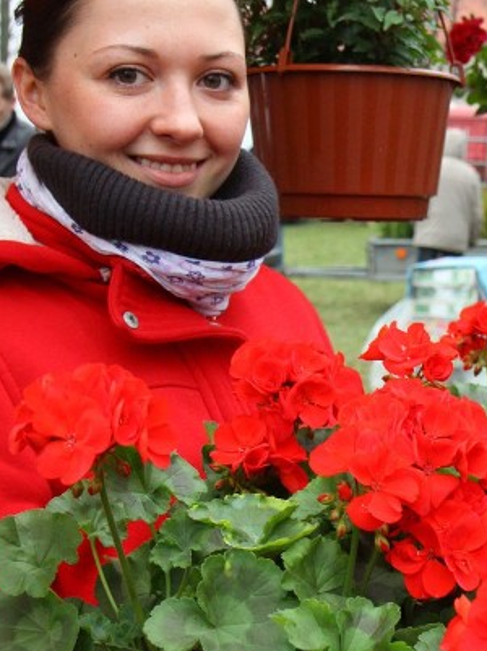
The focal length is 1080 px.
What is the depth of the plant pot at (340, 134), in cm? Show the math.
Edge pixels: (253, 143), (444, 143)
Physical span ≈ 35.4 cm
Span in pixels = 444 − 253 = 191 px
Depth = focal length × physical span ÷ span in pixels = 1080 × 35.4 ÷ 191 = 200.2 cm
